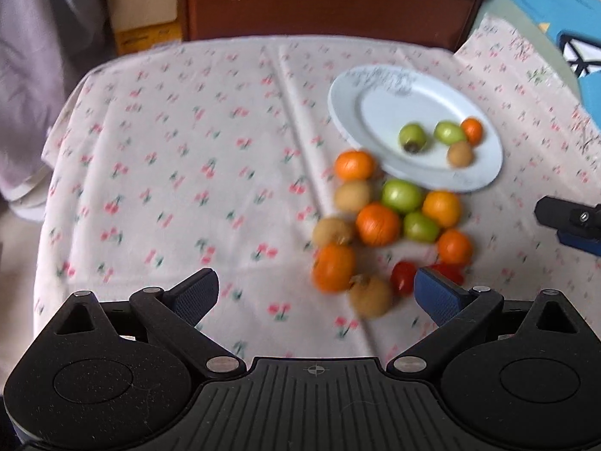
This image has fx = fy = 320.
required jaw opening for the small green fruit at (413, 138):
2.7 cm.
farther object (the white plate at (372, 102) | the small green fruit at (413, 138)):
The white plate.
